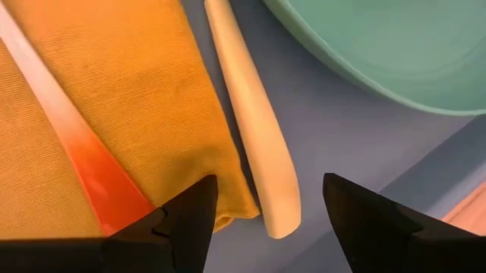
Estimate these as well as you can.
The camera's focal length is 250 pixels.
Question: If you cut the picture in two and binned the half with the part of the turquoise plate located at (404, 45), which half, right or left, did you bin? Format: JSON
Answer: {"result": "right"}

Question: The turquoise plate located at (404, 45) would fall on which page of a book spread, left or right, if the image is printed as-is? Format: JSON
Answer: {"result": "right"}

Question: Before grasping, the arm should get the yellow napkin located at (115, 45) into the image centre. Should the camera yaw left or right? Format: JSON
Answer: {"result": "left"}

